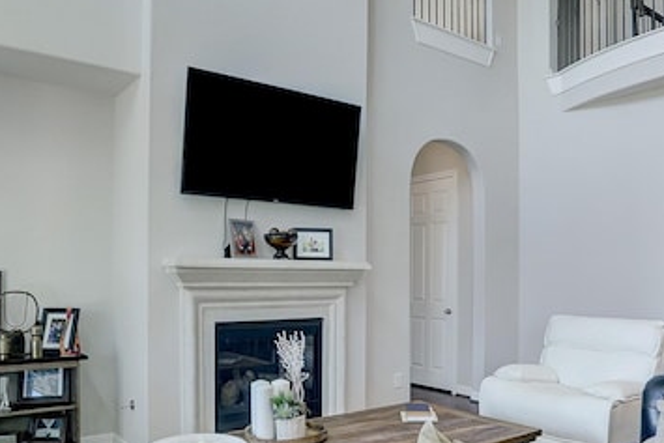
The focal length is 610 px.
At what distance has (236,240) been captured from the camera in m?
4.16

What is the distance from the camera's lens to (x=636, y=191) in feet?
17.0

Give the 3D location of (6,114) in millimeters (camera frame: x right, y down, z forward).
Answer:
(-2116, -677, 4277)

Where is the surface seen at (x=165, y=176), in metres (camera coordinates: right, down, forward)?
(-1.03, -0.27, 3.95)

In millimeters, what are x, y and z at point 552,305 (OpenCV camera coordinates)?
(2142, 815, 5712)

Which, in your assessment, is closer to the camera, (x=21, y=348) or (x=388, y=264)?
(x=21, y=348)

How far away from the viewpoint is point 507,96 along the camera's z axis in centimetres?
608

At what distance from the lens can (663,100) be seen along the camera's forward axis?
5070 millimetres

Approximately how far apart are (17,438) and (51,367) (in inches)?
21.1

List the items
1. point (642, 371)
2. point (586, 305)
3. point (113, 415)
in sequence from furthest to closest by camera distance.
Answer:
point (586, 305), point (113, 415), point (642, 371)

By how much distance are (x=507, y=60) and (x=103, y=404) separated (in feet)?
15.6

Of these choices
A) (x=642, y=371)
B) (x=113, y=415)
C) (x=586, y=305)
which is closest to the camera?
(x=642, y=371)

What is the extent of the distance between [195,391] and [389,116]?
8.82 feet

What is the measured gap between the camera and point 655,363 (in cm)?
371

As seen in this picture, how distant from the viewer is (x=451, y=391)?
6.13 meters

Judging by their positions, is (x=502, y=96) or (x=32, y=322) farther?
(x=502, y=96)

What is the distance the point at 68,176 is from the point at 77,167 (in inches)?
3.7

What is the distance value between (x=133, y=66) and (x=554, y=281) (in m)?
4.05

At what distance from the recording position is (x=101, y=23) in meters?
4.00

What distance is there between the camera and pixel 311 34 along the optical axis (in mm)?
4581

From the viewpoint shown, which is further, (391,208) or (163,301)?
(391,208)

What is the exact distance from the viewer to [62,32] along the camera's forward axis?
3890mm

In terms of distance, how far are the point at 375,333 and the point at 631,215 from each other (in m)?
2.49
